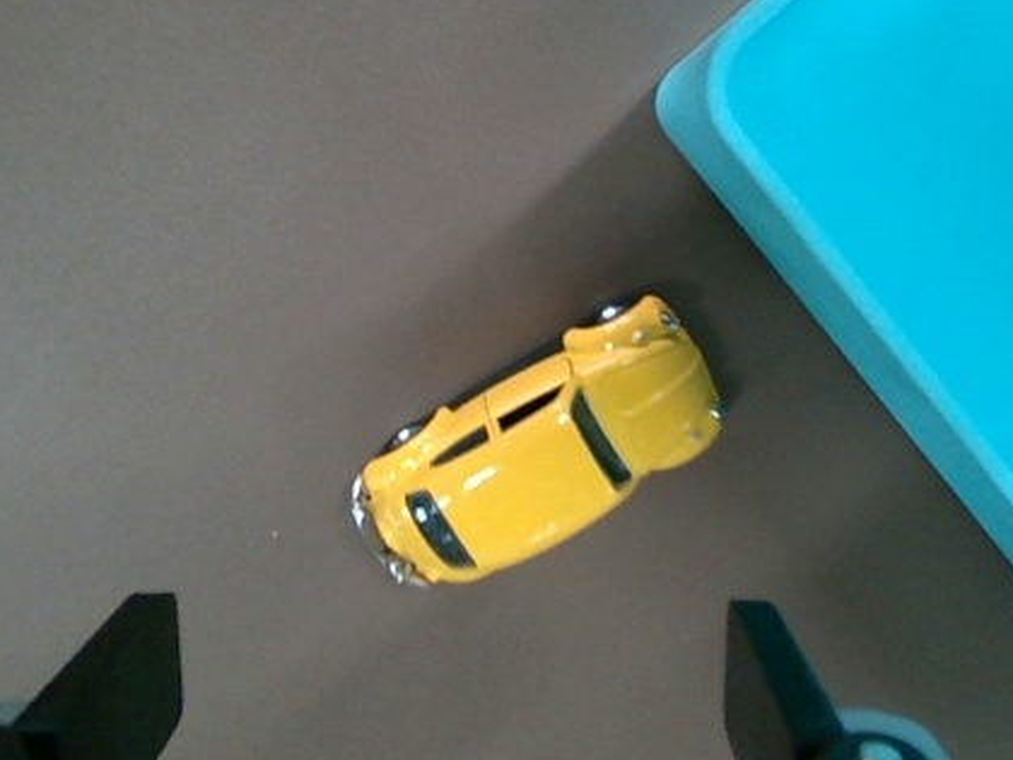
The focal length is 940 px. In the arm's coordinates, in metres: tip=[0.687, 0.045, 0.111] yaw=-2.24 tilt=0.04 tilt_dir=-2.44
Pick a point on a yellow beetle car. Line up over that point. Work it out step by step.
Yellow beetle car: pixel (512, 469)
Where the gripper would land: (464, 468)
Gap right in the image: about 0.013 m
Gap up in the image: about 0.000 m
Image right, in the arm's axes = (cos(yaw), sin(yaw)) = (cos(-2.24), sin(-2.24)) = (-0.620, -0.784)
Image up, in the arm's axes = (-sin(yaw), cos(yaw)) = (0.784, -0.620)
Move = gap right * image right + gap up * image up = 0.013 * (-0.620, -0.784) + 0.000 * (0.784, -0.620) = (-0.008, -0.010) m
Target = tip + move = (0.687, 0.045) + (-0.008, -0.010) = (0.679, 0.035) m
Distance to move = sqrt((-0.008)^2 + (-0.010)^2) = 0.013 m
Lined up already (within 0.02 m)? 0.013 < 0.02, so yes
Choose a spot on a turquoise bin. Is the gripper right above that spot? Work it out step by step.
Turquoise bin: pixel (994, 121)
Where the gripper would land: (464, 468)
Gap right in the image: about 0.158 m
Gap up in the image: about 0.090 m
Image right, in the arm's axes = (cos(yaw), sin(yaw)) = (cos(-2.24), sin(-2.24)) = (-0.620, -0.784)
Image up, in the arm's axes = (-sin(yaw), cos(yaw)) = (0.784, -0.620)
Move = gap right * image right + gap up * image up = 0.158 * (-0.620, -0.784) + 0.090 * (0.784, -0.620) = (-0.027, -0.180) m
Target = tip + move = (0.687, 0.045) + (-0.027, -0.180) = (0.660, -0.135) m
Distance to move = sqrt((-0.027)^2 + (-0.180)^2) = 0.182 m
Lined up (within 0.02 m)? 0.182 >= 0.02, so no
